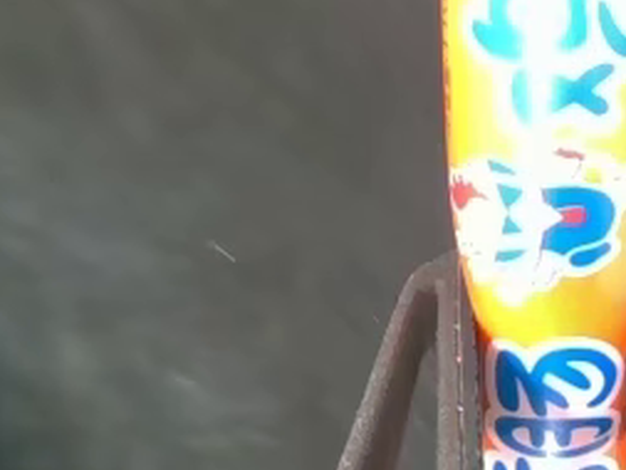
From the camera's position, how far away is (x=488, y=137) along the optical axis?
99 millimetres

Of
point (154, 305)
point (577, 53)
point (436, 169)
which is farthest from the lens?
point (154, 305)

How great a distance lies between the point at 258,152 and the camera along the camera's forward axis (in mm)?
190

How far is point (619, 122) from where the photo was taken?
0.094m

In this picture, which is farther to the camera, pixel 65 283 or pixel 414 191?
pixel 65 283

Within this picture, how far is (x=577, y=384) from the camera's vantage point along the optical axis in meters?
0.106

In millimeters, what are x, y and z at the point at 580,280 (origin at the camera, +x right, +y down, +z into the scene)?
(35, 6, 101)

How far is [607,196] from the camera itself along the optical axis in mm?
97

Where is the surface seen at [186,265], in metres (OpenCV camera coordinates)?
(-0.028, 0.008, 0.199)

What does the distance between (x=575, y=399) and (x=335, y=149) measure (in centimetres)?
9.5

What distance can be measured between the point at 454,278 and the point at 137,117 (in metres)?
0.103

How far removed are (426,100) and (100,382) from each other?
0.344ft

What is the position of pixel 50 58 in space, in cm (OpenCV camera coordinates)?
(-5.5, -3.8, 19.6)

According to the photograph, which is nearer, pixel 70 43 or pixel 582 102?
pixel 582 102

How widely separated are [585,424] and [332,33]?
0.107 m

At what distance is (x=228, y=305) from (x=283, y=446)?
0.038 metres

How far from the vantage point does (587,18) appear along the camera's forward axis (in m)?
0.089

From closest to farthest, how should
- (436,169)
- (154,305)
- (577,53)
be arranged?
(577,53) < (436,169) < (154,305)

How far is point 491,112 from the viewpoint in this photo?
3.86 inches

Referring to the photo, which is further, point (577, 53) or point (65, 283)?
point (65, 283)

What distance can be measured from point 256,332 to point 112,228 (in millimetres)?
40

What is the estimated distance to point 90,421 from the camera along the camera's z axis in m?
0.212

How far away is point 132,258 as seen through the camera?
0.201 meters
